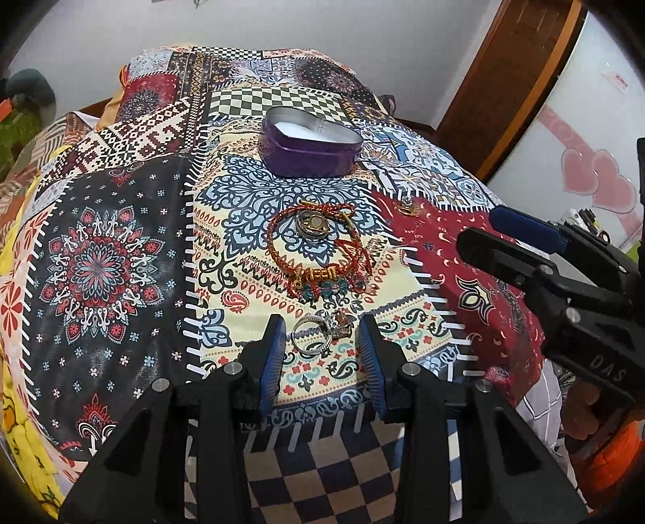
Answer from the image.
[INFO] real distance the spot at pixel (230, 202) to the open purple heart-shaped tin at (310, 148) (centimeters): 7.6
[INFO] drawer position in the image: Not in this picture.
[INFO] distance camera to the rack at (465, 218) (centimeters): Not in frame.
[INFO] patchwork bedspread (x, y): (120, 262)
